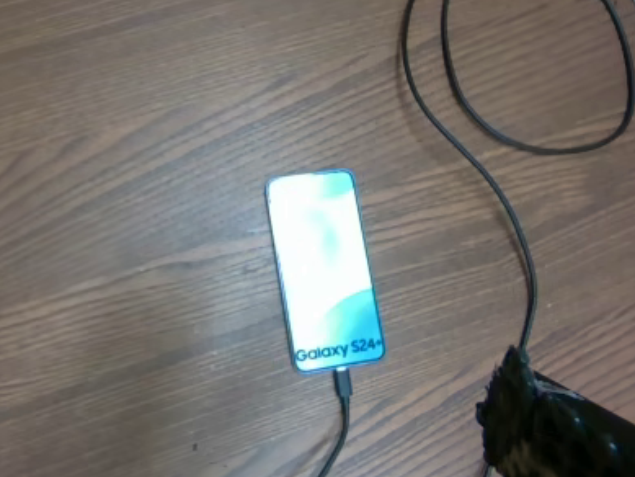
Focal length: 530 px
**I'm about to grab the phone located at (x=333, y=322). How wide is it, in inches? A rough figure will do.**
I'd estimate 3 inches.

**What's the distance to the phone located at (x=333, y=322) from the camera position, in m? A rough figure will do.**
It's about 0.43 meters away.

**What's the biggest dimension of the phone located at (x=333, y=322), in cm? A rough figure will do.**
Around 16 centimeters, longest side.

